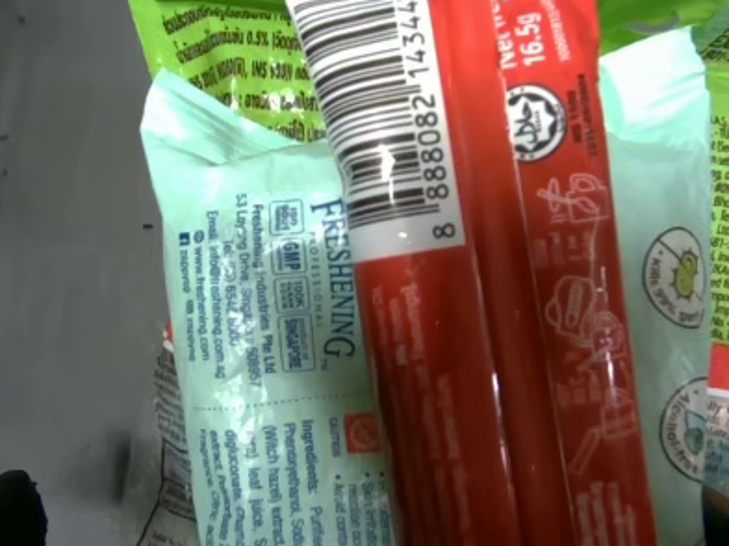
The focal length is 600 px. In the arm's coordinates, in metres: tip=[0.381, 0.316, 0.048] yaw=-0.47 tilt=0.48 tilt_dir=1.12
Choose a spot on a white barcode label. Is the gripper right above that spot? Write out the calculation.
White barcode label: at (362, 19)
Going straight down, the gripper lands at: (338, 503)
Error right in the picture ≈ 0.003 m
Error up in the picture ≈ 0.067 m
Picture right, in the arm's axes = (cos(yaw), sin(yaw)) = (cos(-0.47), sin(-0.47)) = (0.892, -0.453)
Picture up, in the arm's axes = (-sin(yaw), cos(yaw)) = (0.453, 0.892)
Move = error right × picture right + error up × picture up = 0.003 × (0.892, -0.453) + 0.067 × (0.453, 0.892) = (0.033, 0.058) m
Goal = tip + move = (0.381, 0.316) + (0.033, 0.058) = (0.414, 0.374) m
Distance to move = √(0.033² + 0.058²) = 0.067 m
Lined up (within 0.02 m)? 0.067 ≥ 0.02, so no
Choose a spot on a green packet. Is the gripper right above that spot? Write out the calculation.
Green packet: at (217, 36)
Going straight down, the gripper lands at: (338, 503)
Error right in the picture ≈ -0.022 m
Error up in the picture ≈ 0.078 m
Picture right, in the arm's axes = (cos(yaw), sin(yaw)) = (cos(-0.47), sin(-0.47)) = (0.892, -0.453)
Picture up, in the arm's axes = (-sin(yaw), cos(yaw)) = (0.453, 0.892)
Move = error right × picture right + error up × picture up = -0.022 × (0.892, -0.453) + 0.078 × (0.453, 0.892) = (0.016, 0.080) m
Goal = tip + move = (0.381, 0.316) + (0.016, 0.080) = (0.397, 0.396) m
Distance to move = √(0.016² + 0.080²) = 0.082 m
Lined up (within 0.02 m)? 0.082 ≥ 0.02, so no
